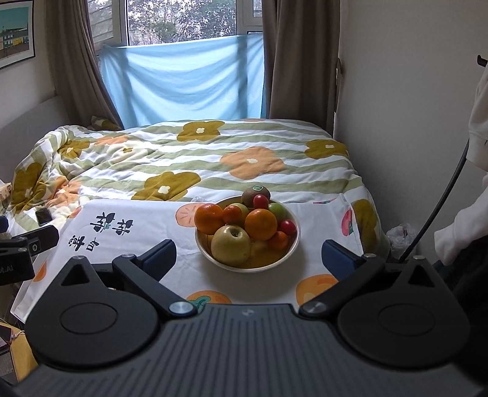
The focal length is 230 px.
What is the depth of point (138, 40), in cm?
133.5
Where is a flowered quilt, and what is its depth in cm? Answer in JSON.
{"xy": [190, 160], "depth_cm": 107.0}
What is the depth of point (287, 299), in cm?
34.2
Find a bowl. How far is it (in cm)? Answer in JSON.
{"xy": [202, 240], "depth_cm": 41.1}
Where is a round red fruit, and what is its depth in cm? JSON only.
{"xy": [287, 226], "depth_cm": 42.3}
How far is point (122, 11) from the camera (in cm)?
115.1
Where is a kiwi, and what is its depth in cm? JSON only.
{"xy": [249, 193], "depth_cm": 46.5}
